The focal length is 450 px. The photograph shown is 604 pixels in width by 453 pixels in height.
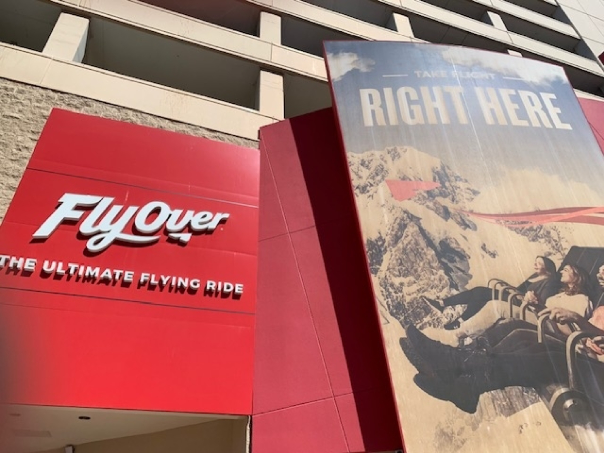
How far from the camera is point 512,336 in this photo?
6773mm

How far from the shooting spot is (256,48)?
11805 millimetres

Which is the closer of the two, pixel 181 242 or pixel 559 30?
pixel 181 242

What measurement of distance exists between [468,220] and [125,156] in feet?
20.7

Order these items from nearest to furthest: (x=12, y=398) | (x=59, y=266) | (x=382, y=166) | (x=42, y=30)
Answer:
(x=12, y=398), (x=59, y=266), (x=382, y=166), (x=42, y=30)

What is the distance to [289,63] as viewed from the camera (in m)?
11.8

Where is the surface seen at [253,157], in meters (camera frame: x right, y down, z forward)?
(-0.99, -1.40, 9.07)

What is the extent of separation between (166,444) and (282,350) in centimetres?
257

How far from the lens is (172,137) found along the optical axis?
28.9 feet

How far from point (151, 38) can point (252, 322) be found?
26.5 feet

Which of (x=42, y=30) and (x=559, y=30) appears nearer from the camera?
(x=42, y=30)

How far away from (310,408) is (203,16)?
1128 cm

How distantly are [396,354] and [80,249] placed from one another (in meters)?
5.02

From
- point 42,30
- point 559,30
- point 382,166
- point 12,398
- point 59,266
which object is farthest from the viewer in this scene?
point 559,30

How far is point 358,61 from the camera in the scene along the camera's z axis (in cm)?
1030

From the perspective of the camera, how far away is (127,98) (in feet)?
30.3

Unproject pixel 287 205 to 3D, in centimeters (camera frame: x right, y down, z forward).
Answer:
(-27, -40, 853)

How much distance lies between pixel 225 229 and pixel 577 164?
7.34 metres

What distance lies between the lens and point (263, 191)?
873cm

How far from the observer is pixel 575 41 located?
19.3 metres

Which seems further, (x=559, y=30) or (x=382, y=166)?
(x=559, y=30)

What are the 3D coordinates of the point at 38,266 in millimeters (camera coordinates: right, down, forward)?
(-3811, 582, 6465)

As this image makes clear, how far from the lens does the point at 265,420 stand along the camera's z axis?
20.4 ft
